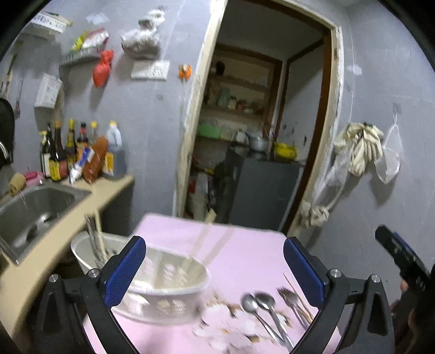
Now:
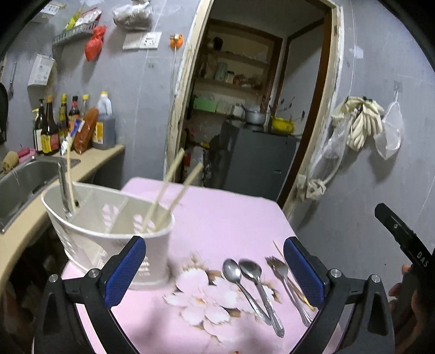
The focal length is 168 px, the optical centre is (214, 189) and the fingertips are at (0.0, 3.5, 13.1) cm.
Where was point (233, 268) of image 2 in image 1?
[251, 301]
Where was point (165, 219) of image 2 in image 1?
[199, 272]
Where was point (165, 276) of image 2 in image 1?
[193, 313]
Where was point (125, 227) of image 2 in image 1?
[158, 277]
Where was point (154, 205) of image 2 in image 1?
[189, 260]
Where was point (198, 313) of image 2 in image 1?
[223, 341]
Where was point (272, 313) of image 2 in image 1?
[285, 336]
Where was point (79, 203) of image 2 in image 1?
[109, 252]
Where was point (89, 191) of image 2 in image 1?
[119, 244]
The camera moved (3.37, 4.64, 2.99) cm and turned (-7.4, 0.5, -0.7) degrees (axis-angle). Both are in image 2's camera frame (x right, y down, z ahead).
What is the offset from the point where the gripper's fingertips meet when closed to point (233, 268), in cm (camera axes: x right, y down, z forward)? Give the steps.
In image 1: (251, 301)
Lens distortion: too large to triangulate
Depth ≈ 27.0 cm
Right of the camera ≈ 3.3 cm
Down from the camera ≈ 13.8 cm
From the fingertips = (right, down, depth) - fingertips = (3.3, 13.8, 27.0) - (0.0, 3.5, 13.1) = (3.3, 10.3, 13.9) cm
Would the fingertips close on that exact spot? no
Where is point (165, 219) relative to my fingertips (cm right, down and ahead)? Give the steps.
In image 1: (199, 272)
Lens distortion: small
With the camera's turn undone = (199, 272) rotated by (7.4, -0.5, 0.7) degrees = (198, 246)
Parallax in x = 198 - 165 = 33 px
Pixels from centre = 198 - 214 = -16 px
Depth = (focal length * move right - pixels from centre * move ahead) / parallax = (168 * 3.37 - (-16) * 2.99) / 33 = (566.16 - (-47.84)) / 33 = 614 / 33 = 18.6 cm
Right of the camera ≈ -5.7 cm
Down from the camera ≈ 3.4 cm
From the fingertips = (right, down, depth) - fingertips = (-5.7, 3.4, 18.6) - (0.0, 3.5, 13.1) = (-5.7, -0.1, 5.5) cm
Would the fingertips close on that exact spot? no
